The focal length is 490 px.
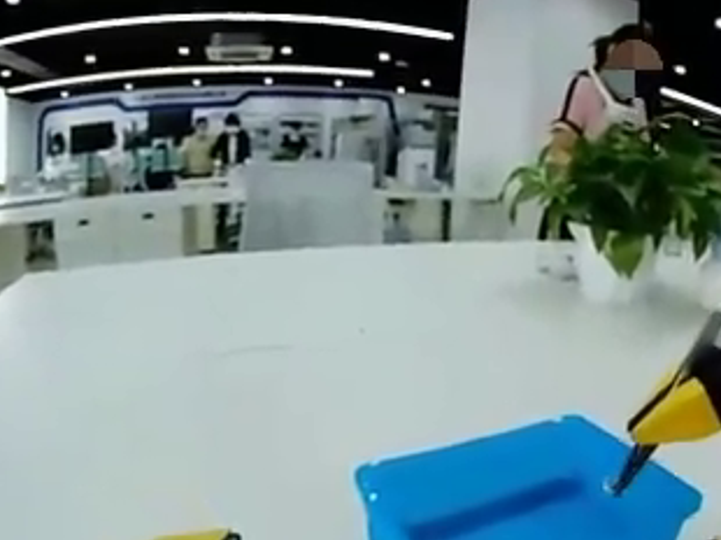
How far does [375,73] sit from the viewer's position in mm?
4915

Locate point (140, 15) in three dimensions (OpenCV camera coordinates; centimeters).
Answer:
(-227.8, -244.2, 400.1)

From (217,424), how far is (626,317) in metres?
0.608

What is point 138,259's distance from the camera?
97.71 inches

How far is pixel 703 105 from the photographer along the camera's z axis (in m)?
3.673

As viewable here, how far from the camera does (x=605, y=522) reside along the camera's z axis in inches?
10.21

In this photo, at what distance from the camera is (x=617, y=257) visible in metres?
0.689

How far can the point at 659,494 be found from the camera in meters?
0.230

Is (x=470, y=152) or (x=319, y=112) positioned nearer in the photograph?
(x=470, y=152)

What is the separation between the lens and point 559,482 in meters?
0.302

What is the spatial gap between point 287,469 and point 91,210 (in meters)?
2.534

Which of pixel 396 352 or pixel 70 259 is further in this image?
pixel 70 259

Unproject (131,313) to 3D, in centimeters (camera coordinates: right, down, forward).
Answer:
(-36.3, 5.9, 70.9)

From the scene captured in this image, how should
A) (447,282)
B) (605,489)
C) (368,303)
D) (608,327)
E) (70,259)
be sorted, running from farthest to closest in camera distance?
(70,259), (447,282), (368,303), (608,327), (605,489)

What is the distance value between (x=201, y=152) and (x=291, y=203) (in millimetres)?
3541

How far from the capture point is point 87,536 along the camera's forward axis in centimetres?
25.9

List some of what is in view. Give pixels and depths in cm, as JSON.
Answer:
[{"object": "tweezers", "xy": [626, 473], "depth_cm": 22.7}]

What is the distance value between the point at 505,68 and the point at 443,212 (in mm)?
1167
